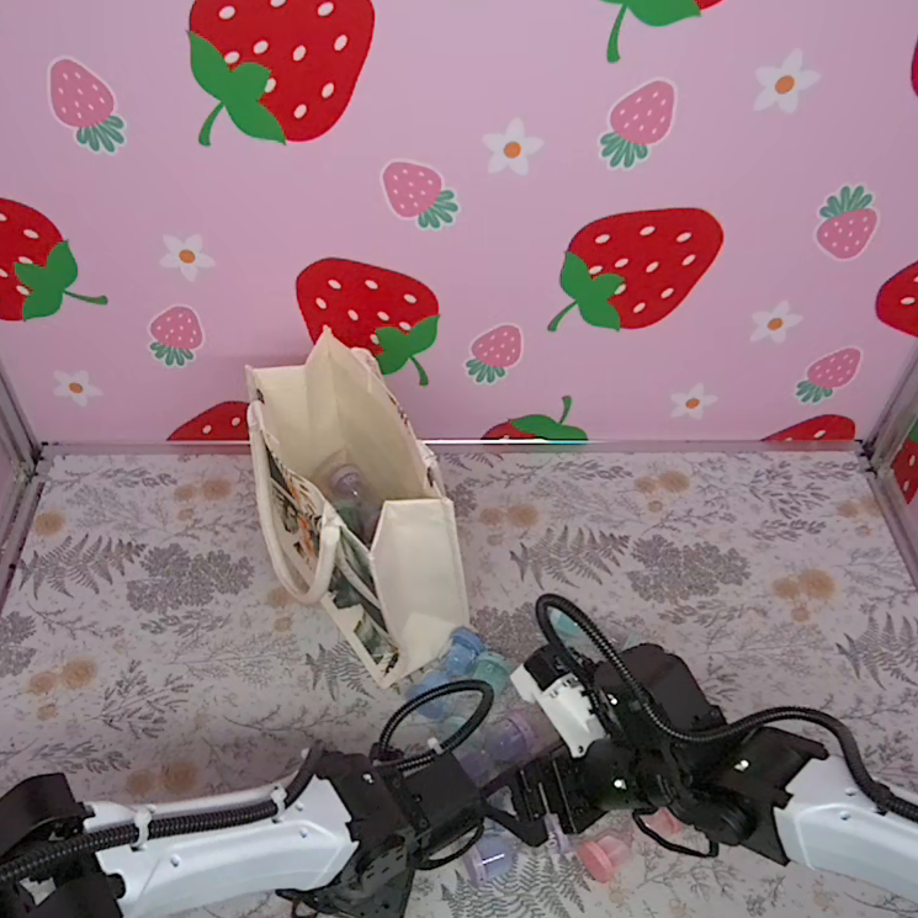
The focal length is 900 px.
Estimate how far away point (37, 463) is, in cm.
125.0
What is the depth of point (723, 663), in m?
1.024
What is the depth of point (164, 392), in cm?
118.5
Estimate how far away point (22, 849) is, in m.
0.454
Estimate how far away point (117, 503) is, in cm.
117.9
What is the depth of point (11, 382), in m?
1.180
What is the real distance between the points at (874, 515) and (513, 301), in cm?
55.1
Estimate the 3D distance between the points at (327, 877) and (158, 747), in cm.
42.9
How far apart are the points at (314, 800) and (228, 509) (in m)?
0.638
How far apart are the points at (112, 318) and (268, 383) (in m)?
0.286
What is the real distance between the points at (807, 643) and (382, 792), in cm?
63.7
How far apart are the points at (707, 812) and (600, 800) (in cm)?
12.1
